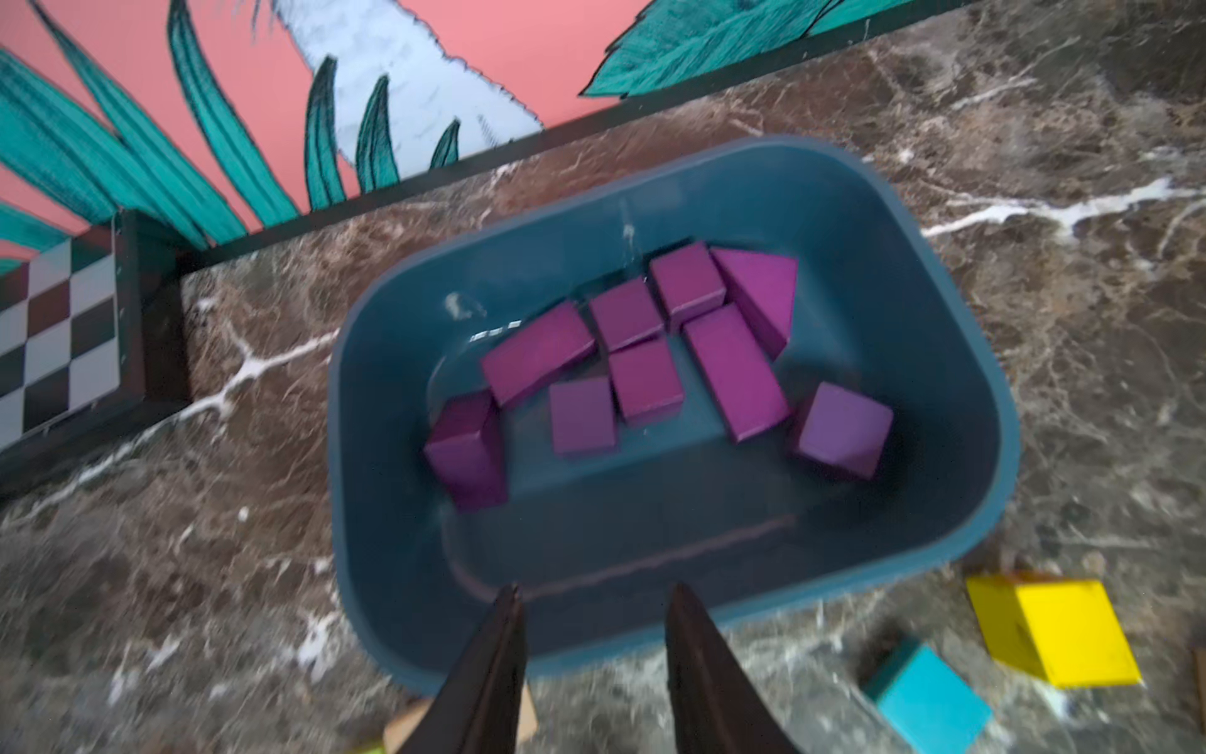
Prompt: To grasp the purple wooden brick at pixel (738,375), what opening width is needed (centimeters)? Leave out the unit.
Response: 3.0

Prompt: How long is the purple wooden brick at pixel (738,375) in reality (centimeters)? Leave out the unit.
Response: 5.9

